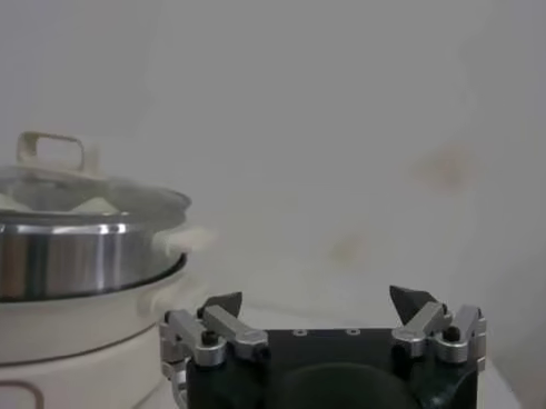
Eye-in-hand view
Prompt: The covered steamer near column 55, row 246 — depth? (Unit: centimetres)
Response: The depth is 30.9 centimetres.

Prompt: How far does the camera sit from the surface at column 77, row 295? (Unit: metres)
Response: The depth is 0.323 metres.

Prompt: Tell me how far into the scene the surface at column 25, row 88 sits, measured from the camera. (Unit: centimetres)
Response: Approximately 79.6 centimetres.

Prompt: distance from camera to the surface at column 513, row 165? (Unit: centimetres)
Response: I'd say 58.6 centimetres.

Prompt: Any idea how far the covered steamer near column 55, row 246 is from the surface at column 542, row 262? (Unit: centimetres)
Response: roughly 69.8 centimetres

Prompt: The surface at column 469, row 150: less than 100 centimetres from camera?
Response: Yes

